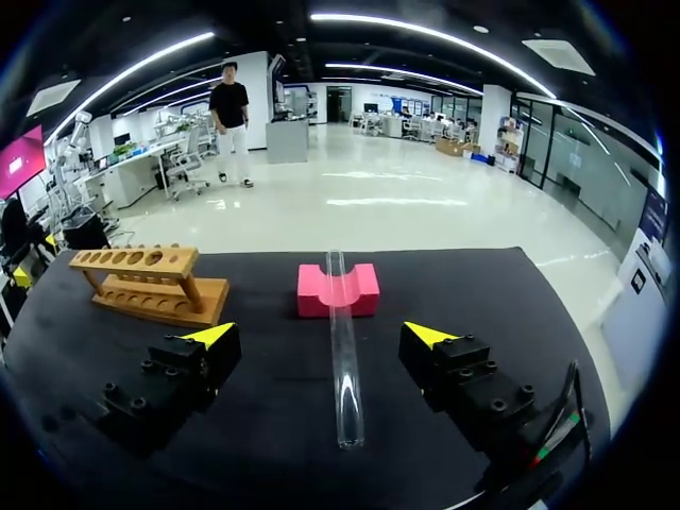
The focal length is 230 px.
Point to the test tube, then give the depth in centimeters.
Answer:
(342, 351), 19.1 centimeters

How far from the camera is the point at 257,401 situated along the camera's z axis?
5.85 inches

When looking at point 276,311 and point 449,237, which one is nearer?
point 276,311

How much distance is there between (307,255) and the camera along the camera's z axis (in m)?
0.31

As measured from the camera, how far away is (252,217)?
2053 millimetres

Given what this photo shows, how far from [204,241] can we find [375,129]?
556.9 centimetres

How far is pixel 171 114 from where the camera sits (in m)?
2.99

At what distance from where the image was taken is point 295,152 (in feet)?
11.24

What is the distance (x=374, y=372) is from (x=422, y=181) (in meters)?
3.33

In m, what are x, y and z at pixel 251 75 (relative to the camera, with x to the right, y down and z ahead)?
(-1.562, -3.589, 3.492)

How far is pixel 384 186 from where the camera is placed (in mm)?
2745

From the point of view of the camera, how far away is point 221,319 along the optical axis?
21.7cm

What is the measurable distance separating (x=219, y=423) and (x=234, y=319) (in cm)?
11.5

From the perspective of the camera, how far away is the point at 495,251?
12.82 inches

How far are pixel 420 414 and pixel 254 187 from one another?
288.1cm

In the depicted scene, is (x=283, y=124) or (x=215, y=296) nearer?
(x=215, y=296)

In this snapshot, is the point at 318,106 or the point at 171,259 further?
the point at 318,106

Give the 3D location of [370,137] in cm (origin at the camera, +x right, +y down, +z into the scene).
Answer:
(115.3, -286.6, 529.3)
